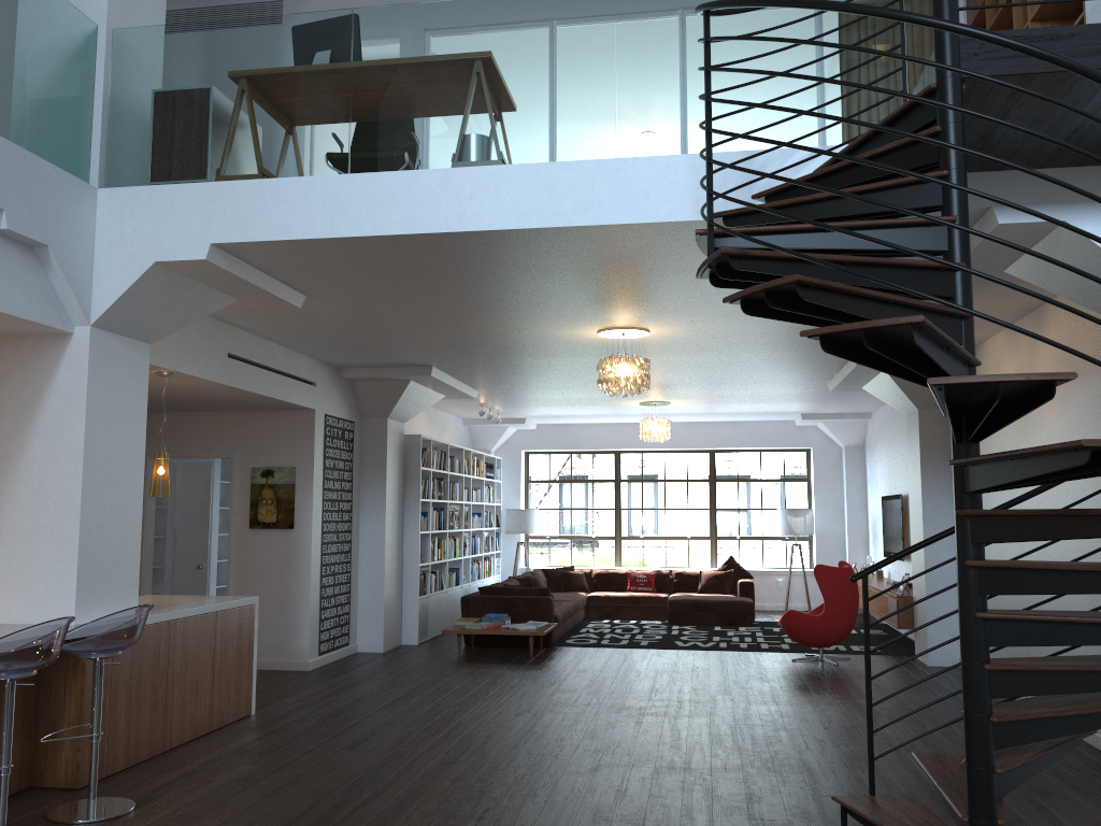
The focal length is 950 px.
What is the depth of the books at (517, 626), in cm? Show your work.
Opposite edges: (502, 629), (537, 626)
Actual size ≈ 37.0 cm
Size in the image = sqrt((537 - 502)^2 + (629 - 626)^2) = 35 px
Distance from the camera = focal length * actual size / size in the image = 950 * 37.0 / 35 = 1004.3 cm
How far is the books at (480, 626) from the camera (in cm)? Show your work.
Opposite edges: (464, 625), (501, 625)
Actual size ≈ 39.6 cm
Size in the image = 501 - 464 = 37 px
Distance from the camera = focal length * actual size / size in the image = 950 * 39.6 / 37 = 1016.8 cm
